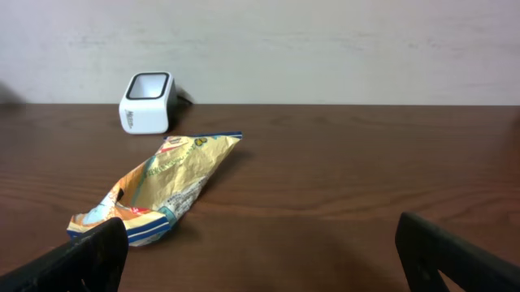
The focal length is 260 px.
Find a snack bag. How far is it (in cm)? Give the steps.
Location: (152, 195)
Opposite edges: (139, 165), (181, 215)
Apparent span = sqrt((181 - 139)^2 + (215 - 165)^2) = 65 px
Physical span: about 7.7 cm
Depth = focal length * physical span / apparent span = 260 * 7.7 / 65 = 30.8 cm
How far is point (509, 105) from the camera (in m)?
0.56
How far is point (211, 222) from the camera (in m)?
0.31
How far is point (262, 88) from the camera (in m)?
0.60
